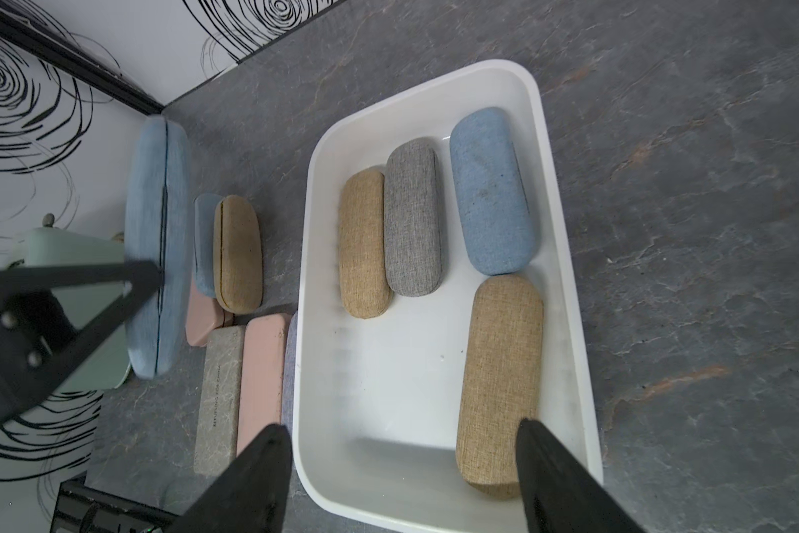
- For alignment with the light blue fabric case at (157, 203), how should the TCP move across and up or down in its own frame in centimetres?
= 15.8 left, 1.6 up
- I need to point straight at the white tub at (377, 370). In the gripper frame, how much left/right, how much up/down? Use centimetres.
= 2.9 left, 18.1 down
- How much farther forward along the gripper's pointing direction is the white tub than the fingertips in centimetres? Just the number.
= 20.3
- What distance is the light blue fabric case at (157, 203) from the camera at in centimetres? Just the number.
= 21.4
